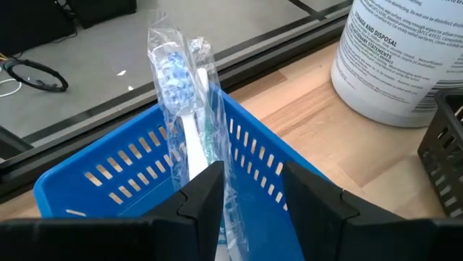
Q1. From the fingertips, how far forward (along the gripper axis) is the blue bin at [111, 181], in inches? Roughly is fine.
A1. 1

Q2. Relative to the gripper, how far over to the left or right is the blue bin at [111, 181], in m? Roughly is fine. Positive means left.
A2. 0.09

